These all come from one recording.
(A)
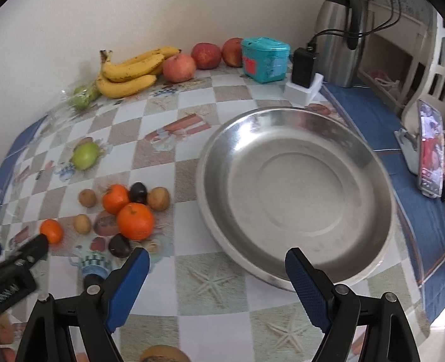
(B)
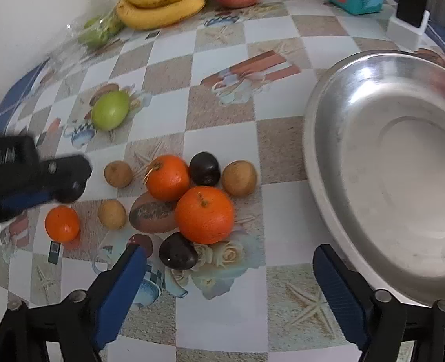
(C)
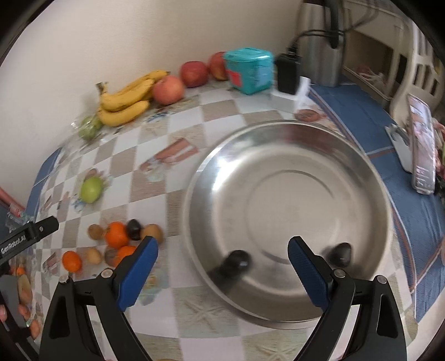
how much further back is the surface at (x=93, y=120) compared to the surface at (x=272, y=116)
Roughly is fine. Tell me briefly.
That's about 3 inches.
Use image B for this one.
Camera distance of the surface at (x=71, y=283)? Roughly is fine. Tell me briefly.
About 7 inches from the camera.
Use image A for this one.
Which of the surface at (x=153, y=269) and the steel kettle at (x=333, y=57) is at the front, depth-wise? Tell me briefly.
The surface at (x=153, y=269), by the look of it.
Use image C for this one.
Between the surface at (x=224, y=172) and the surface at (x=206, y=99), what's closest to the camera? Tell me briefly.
The surface at (x=224, y=172).
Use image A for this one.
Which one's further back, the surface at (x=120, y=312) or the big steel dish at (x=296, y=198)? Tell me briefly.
The big steel dish at (x=296, y=198) is farther.
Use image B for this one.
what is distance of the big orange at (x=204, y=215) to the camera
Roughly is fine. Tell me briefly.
Close to 6 inches.
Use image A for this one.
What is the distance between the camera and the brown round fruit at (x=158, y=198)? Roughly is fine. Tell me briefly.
I'd say 8 inches.
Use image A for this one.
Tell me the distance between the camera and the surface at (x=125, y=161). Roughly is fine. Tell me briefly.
Somewhere near 10 inches.
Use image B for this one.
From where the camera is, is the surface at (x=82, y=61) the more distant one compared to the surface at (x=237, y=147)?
yes
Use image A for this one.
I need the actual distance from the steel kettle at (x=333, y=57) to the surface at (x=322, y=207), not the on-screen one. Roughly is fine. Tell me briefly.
I'd say 15 inches.
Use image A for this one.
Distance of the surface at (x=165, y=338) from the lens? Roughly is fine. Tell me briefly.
About 5 inches from the camera.
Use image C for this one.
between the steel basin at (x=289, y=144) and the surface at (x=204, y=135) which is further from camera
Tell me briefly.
The farther one is the surface at (x=204, y=135).
